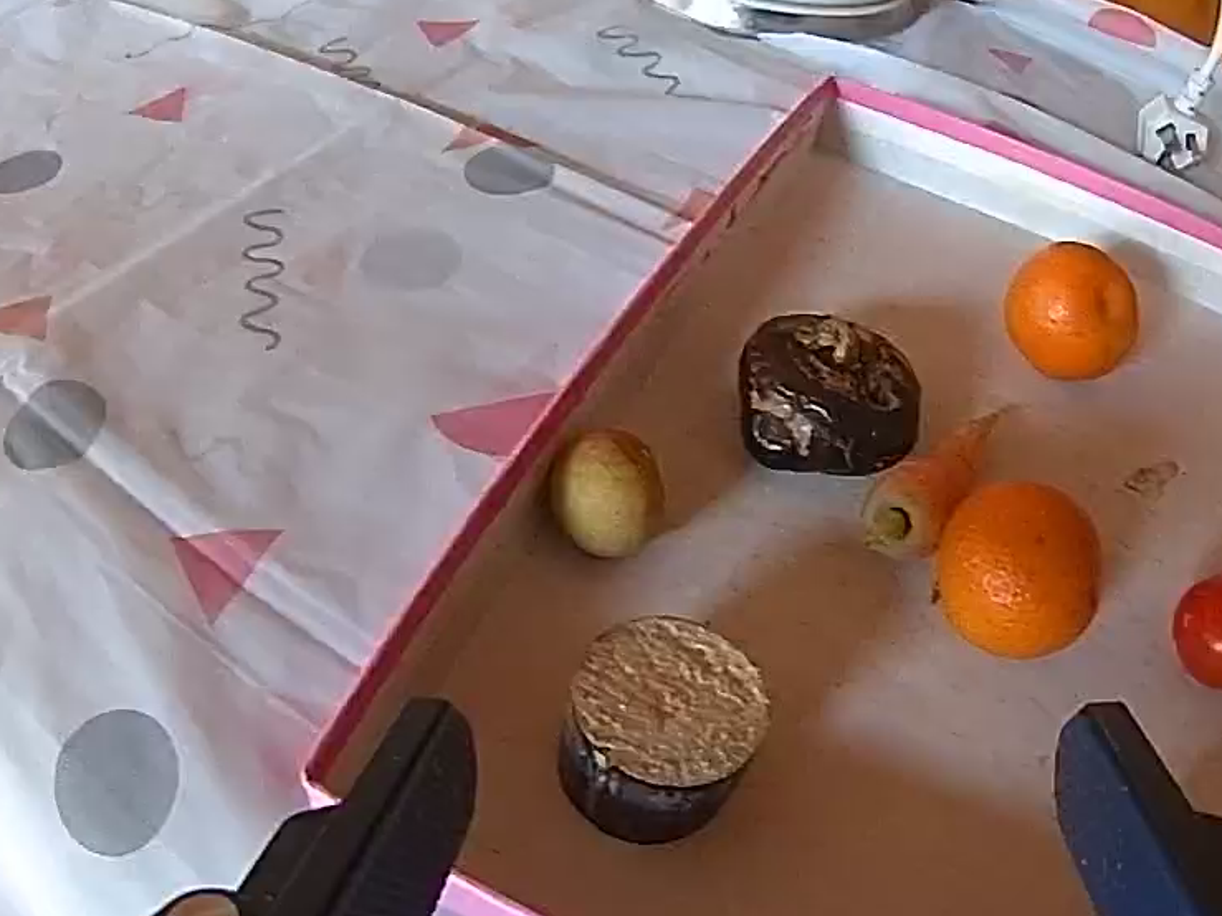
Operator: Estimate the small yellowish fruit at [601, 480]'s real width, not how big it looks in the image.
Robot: 0.9 inches
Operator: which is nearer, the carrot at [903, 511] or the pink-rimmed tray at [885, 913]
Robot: The pink-rimmed tray
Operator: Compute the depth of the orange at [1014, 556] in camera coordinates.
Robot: 8.0 inches
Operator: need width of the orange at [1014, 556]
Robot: 1.4 inches
